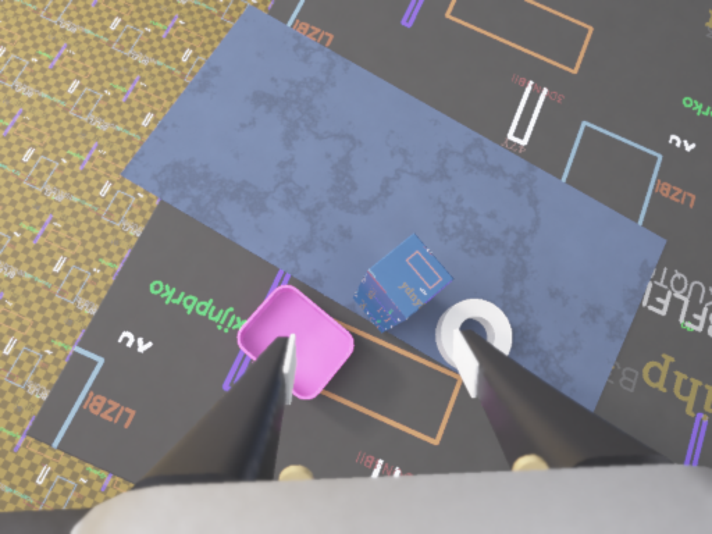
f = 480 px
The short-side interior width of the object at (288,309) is 2.4 inches.
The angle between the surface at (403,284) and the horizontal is 0°.
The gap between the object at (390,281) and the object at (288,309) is 0.9 inches.
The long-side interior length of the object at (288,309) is 3.1 inches.
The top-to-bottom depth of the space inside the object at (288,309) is 0.8 inches.
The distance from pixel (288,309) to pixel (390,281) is 5.5 inches.
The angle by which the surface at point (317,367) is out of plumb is 90°.
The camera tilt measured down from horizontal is 77°.
